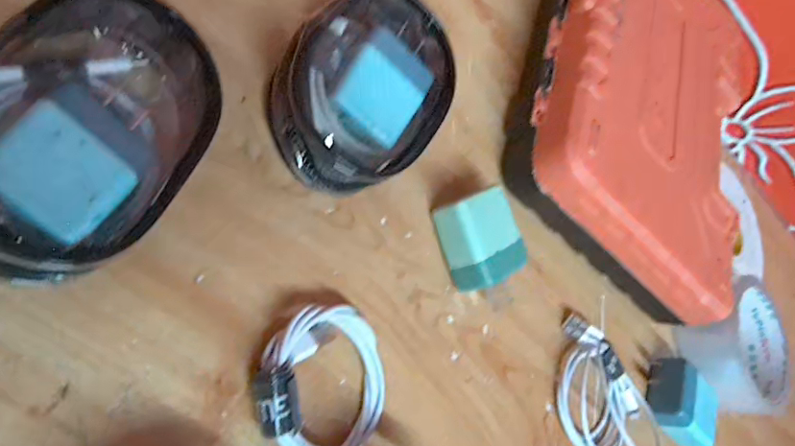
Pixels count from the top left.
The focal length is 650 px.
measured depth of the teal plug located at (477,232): 33.7 cm.
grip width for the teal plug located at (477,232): 4.3 cm.
